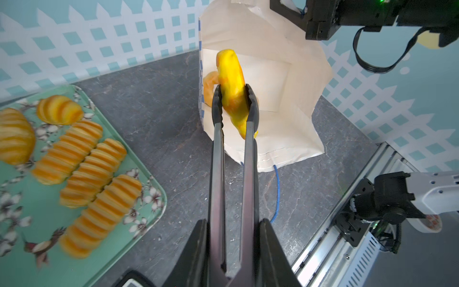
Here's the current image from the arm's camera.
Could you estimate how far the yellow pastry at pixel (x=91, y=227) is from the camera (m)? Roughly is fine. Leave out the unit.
0.29

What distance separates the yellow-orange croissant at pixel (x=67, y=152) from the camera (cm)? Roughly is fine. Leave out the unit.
34

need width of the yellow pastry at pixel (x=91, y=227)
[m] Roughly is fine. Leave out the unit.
0.06

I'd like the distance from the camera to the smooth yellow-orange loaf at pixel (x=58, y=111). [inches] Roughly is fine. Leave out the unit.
15

